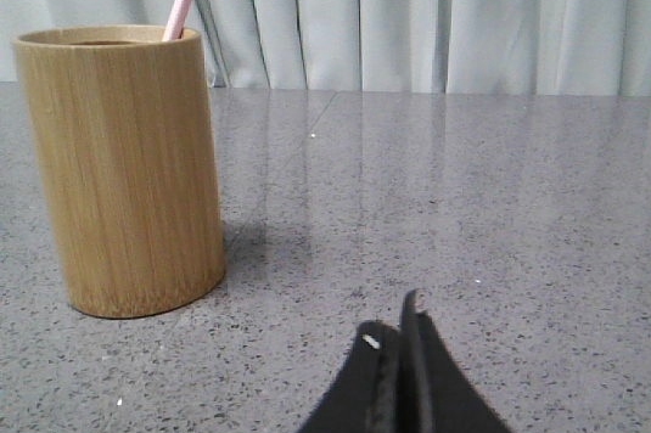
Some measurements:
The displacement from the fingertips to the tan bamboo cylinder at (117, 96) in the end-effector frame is 5 inches to the left, 1 inch up and 6 inches forward.
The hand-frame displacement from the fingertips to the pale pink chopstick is 4 inches to the left, 2 inches up and 9 inches forward.
